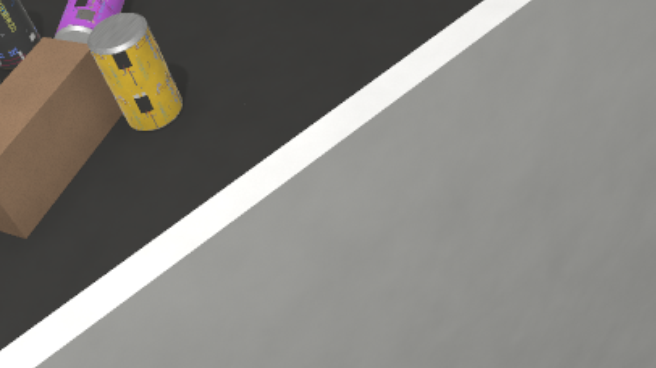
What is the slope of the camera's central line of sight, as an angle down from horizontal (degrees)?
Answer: 47
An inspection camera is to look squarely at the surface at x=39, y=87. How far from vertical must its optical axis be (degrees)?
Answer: 0
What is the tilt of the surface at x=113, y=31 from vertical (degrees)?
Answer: 90
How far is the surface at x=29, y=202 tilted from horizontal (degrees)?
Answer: 90
